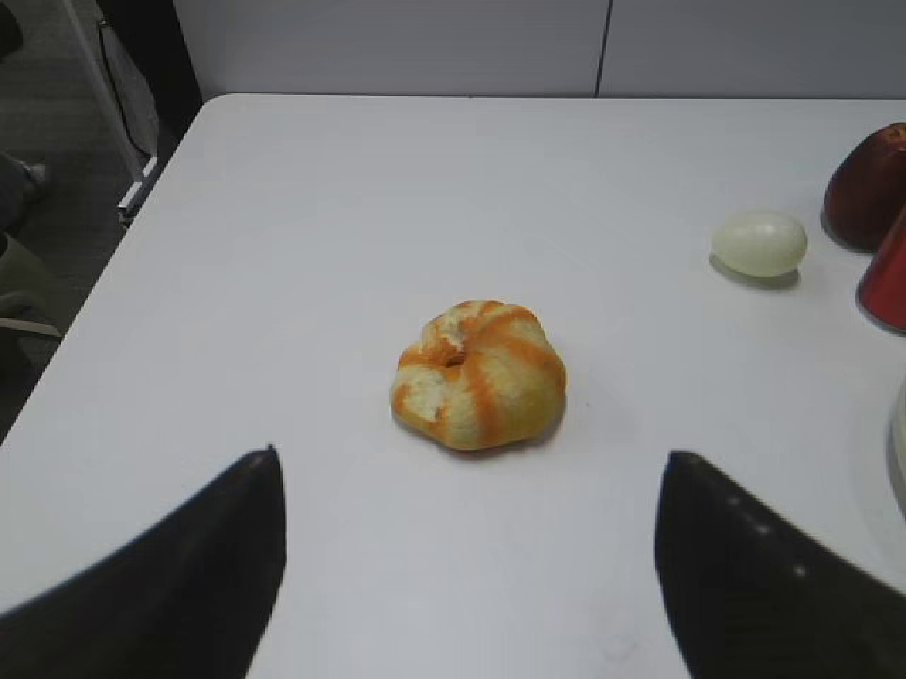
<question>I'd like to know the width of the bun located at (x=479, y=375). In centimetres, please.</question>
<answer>The breadth of the bun located at (x=479, y=375) is about 10.3 cm.</answer>
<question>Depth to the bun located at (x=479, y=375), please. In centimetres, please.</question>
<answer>The z-distance from the camera to the bun located at (x=479, y=375) is 40.1 cm.</answer>
